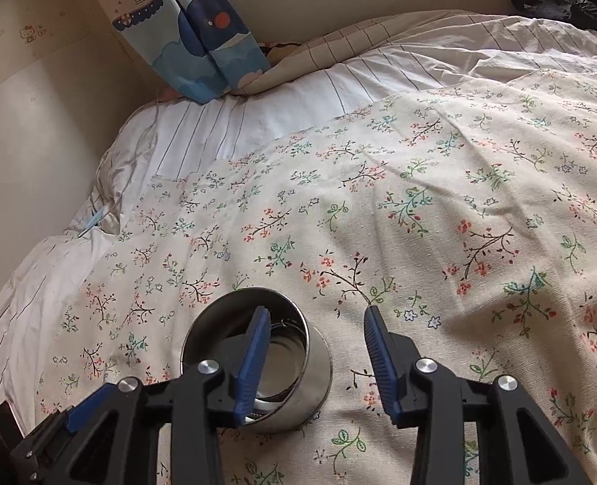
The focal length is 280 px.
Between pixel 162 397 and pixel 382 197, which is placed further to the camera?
pixel 382 197

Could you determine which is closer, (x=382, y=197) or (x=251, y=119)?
(x=382, y=197)

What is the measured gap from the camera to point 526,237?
132mm

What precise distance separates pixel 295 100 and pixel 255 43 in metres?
0.327

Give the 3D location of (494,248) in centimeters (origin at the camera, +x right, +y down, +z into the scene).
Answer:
(12.7, 0.3, 14.7)

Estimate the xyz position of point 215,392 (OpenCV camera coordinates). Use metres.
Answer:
(-0.026, 0.045, 0.073)

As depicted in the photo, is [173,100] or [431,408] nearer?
[431,408]

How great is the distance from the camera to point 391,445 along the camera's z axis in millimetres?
124

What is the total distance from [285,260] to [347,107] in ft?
1.098

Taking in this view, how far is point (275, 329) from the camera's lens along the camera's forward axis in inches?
8.14

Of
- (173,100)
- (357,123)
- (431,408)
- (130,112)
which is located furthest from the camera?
(130,112)

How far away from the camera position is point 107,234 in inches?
19.60

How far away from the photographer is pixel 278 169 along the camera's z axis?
14.78 inches

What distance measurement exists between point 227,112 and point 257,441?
29.06 inches

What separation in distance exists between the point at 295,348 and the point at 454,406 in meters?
0.148

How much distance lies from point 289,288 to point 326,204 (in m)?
0.094

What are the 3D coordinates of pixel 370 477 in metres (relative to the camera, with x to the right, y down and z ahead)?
(0.039, 0.137, 0.113)

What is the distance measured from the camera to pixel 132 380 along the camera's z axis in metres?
0.069

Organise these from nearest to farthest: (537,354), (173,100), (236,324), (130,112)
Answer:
1. (537,354)
2. (236,324)
3. (173,100)
4. (130,112)

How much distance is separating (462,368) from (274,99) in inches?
27.18

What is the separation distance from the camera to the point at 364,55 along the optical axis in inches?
22.07

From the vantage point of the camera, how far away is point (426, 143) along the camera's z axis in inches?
10.88

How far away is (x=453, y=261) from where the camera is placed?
0.565ft
